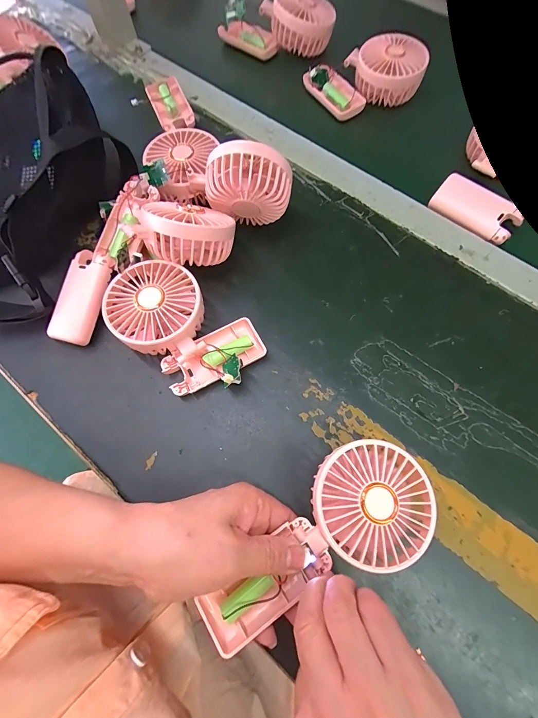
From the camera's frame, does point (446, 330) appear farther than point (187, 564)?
Yes

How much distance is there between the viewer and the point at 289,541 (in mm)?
221

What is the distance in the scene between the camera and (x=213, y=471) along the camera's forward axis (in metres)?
0.28

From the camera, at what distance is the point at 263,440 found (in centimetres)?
28.7

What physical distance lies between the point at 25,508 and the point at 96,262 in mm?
219

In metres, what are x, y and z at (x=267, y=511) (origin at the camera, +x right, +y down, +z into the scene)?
(-0.001, 0.113, 0.234)

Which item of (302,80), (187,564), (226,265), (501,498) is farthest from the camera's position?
(302,80)

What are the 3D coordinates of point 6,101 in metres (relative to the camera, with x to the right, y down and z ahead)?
(-0.274, -0.268, 0.329)

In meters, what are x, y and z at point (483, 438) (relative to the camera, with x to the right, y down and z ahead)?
(0.192, 0.071, 0.284)

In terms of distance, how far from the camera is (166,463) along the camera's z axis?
0.28 meters

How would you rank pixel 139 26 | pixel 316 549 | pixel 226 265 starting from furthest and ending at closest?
pixel 139 26 → pixel 226 265 → pixel 316 549

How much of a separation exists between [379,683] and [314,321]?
260 mm

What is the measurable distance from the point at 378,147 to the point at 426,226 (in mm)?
166

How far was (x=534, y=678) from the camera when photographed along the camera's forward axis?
0.23 metres

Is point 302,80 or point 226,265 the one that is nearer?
point 226,265

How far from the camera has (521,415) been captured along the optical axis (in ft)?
0.95

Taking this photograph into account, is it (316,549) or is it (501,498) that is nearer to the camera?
(316,549)

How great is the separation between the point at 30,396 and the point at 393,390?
0.34m

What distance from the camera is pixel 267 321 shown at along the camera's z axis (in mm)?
325

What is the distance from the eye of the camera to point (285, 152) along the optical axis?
38.4cm

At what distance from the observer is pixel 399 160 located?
0.44 meters

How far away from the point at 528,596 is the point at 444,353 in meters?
0.20

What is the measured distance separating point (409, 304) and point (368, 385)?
3.94 inches
